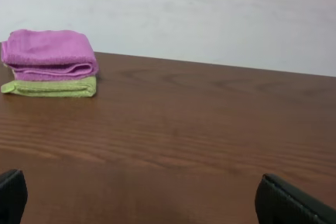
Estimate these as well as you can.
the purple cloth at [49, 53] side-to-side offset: left: 6.2 inches
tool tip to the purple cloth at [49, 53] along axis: 13.8 inches
